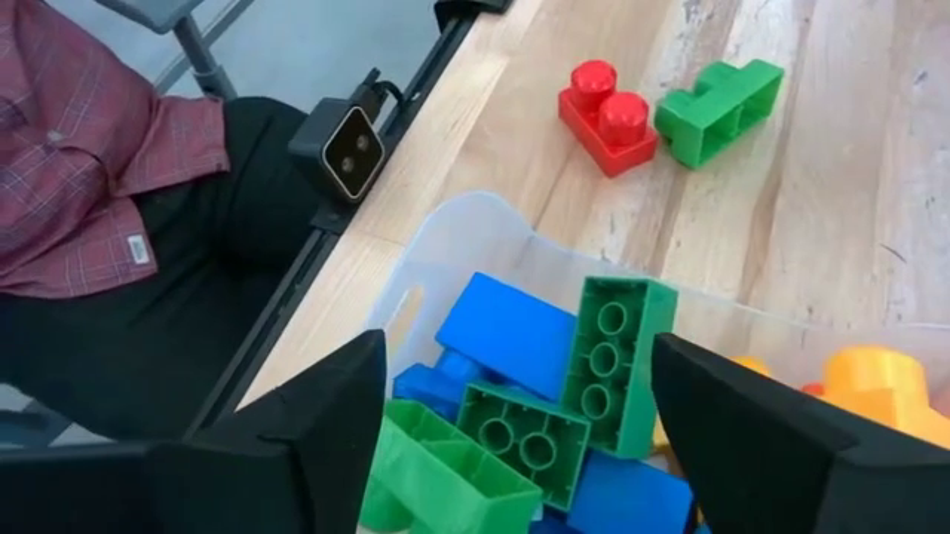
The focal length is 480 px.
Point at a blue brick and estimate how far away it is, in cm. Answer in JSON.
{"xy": [506, 328], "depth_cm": 21.2}
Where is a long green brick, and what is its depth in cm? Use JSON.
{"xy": [443, 488], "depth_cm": 14.1}
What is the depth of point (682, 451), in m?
0.091
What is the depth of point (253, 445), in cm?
5.8
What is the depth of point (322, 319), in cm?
27.2
